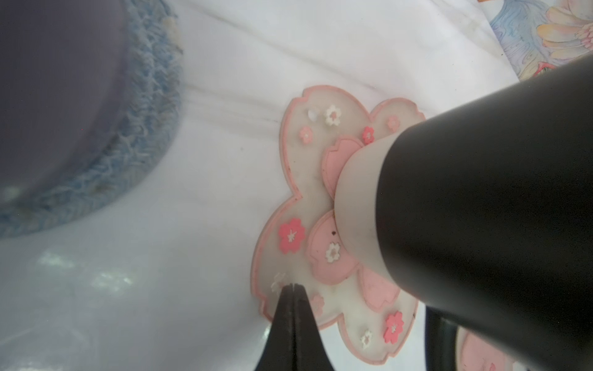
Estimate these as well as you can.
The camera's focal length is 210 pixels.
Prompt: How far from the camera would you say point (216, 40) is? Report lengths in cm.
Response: 8.8

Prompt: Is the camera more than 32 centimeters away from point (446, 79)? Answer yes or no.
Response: no

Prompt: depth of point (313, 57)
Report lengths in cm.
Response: 10.9

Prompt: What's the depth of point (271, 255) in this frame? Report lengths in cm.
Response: 9.5

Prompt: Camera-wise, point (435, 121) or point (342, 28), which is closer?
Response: point (435, 121)

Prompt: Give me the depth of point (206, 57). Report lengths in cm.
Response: 8.6

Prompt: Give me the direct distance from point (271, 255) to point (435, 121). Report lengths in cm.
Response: 8.1

